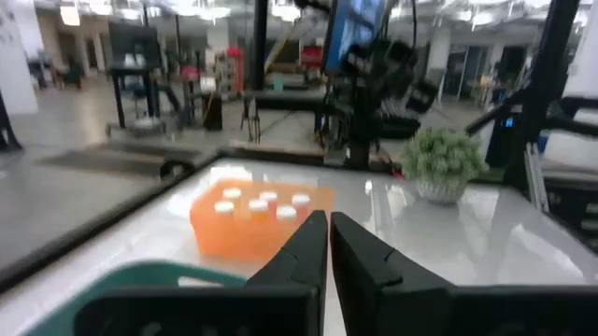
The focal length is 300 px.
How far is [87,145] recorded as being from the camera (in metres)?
3.173

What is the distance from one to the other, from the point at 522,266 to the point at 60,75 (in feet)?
17.685

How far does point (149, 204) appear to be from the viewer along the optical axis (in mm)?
481

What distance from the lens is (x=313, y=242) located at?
0.079 metres

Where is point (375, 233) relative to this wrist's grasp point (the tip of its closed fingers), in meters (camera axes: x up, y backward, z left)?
(-0.066, -0.300, -0.089)

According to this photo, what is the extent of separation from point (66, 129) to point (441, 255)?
4507mm

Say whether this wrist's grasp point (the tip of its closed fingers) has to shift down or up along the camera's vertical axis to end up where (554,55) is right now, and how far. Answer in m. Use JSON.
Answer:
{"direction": "up", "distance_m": 0.245}

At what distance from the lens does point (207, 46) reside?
12.301 ft

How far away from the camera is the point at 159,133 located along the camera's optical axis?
3.495 meters

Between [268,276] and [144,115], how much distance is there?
424.6 centimetres

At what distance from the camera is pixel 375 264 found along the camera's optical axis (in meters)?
0.067

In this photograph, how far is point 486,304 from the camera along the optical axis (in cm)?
3.5

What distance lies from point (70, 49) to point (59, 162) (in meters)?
2.313

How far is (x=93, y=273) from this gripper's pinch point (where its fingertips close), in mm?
350

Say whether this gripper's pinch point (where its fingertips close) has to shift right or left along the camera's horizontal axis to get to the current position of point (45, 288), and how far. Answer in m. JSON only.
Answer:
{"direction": "left", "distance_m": 0.283}

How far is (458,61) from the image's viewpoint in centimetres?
342.1

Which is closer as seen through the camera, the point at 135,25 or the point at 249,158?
the point at 249,158

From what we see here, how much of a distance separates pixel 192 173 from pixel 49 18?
4983 millimetres

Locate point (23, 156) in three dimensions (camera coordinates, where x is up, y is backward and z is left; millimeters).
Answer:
(142, -2902, 2694)

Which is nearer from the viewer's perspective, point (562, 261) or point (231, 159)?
point (562, 261)

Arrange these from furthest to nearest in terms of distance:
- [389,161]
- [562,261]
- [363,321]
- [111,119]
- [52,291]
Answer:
1. [111,119]
2. [389,161]
3. [562,261]
4. [52,291]
5. [363,321]

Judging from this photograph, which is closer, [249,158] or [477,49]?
[249,158]

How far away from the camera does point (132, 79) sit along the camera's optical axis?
3.571 meters

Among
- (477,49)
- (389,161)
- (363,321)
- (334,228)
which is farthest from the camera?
(477,49)

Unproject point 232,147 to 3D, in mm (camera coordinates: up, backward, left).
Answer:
(59, -741, 170)

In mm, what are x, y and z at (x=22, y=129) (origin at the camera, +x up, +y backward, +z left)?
(500, -3589, 3342)

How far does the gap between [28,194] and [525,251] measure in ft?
9.499
